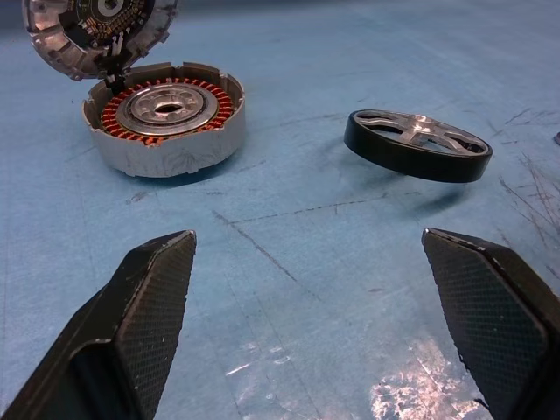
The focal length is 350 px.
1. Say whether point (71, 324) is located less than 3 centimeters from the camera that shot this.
no
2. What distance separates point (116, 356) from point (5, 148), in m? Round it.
roughly 0.24 meters
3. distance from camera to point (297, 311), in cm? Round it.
It's 15 centimeters away.
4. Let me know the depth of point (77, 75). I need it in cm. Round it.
It's 20 centimeters away.
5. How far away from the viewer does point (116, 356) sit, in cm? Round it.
It's 6 centimeters away.
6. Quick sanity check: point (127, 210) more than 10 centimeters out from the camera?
yes
